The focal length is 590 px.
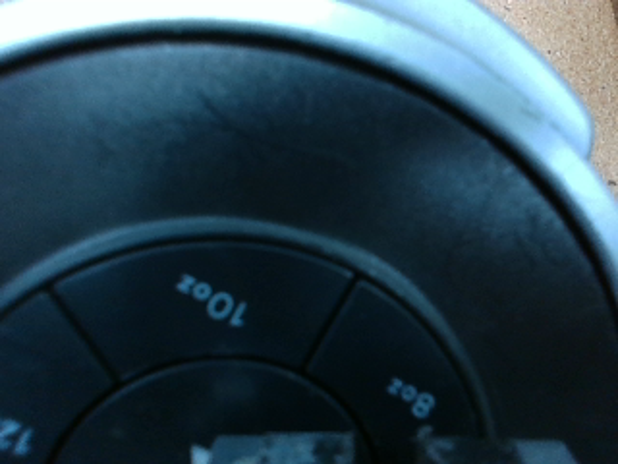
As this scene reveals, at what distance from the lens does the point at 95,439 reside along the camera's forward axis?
65 mm

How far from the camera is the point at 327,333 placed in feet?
0.222

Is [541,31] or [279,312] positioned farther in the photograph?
[541,31]

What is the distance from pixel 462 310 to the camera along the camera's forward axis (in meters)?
0.070

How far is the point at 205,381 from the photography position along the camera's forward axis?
66 millimetres

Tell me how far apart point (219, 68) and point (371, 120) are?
17mm

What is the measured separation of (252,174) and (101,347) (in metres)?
0.024

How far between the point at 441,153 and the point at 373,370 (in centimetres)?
2.6

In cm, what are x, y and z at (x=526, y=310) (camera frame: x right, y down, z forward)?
(2.5, 1.0, 7.2)

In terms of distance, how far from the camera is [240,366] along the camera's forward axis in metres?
0.067

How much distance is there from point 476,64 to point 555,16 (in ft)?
1.197

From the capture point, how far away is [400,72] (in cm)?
6.4

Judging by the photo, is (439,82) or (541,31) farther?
(541,31)

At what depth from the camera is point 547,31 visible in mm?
383

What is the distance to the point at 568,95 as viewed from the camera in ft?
0.268

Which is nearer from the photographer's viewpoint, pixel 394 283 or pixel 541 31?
pixel 394 283

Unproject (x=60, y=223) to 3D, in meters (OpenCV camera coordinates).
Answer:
(-0.027, -0.001, 0.061)

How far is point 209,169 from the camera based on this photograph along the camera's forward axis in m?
0.063

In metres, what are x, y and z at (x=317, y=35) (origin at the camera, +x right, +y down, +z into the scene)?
(0.000, -0.020, 0.062)
